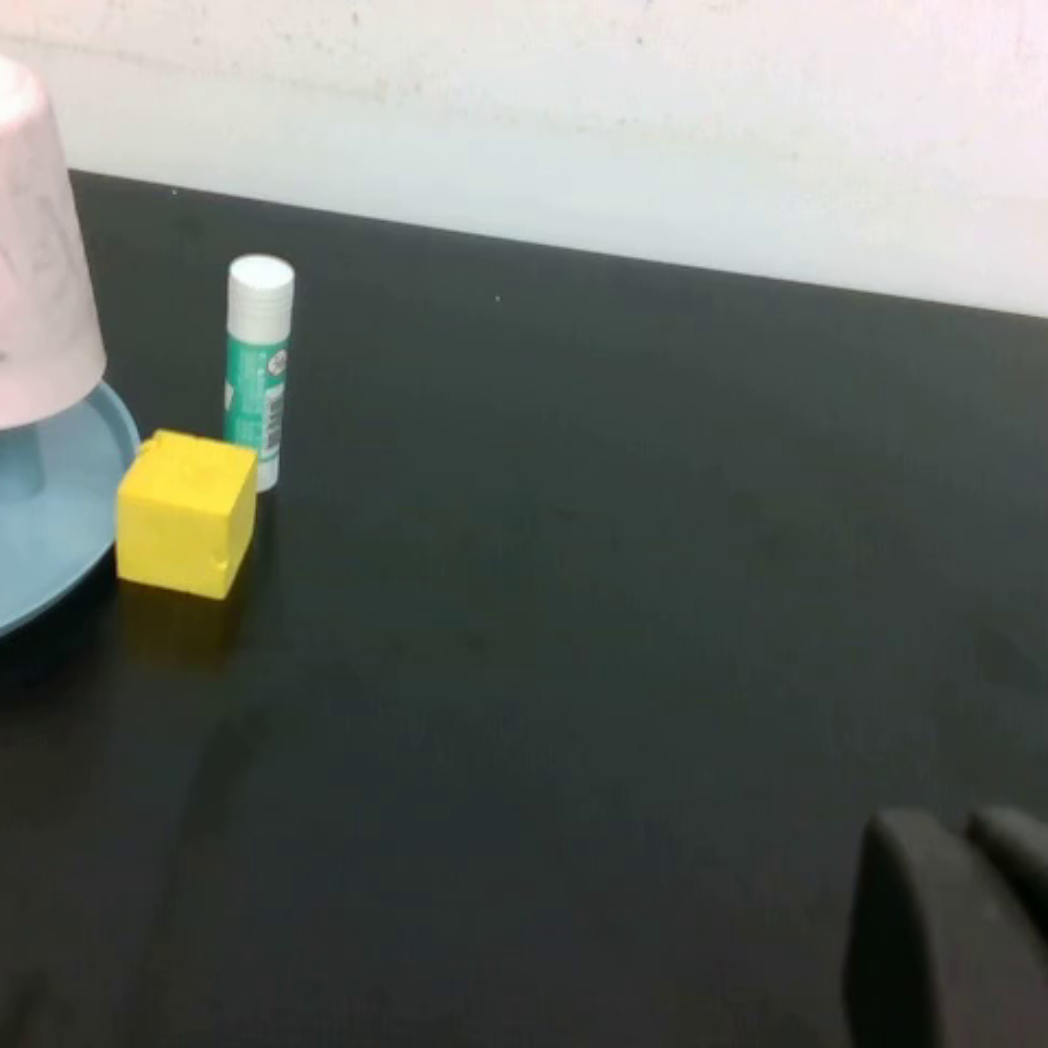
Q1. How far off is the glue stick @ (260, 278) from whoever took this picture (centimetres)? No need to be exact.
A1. Maybe 38 cm.

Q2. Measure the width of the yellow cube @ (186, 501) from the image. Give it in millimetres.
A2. About 42 mm, judging by the image.

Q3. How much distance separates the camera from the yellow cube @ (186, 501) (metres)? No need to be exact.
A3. 0.37 m.

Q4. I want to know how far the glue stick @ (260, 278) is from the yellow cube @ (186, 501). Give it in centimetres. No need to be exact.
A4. Just about 7 cm.

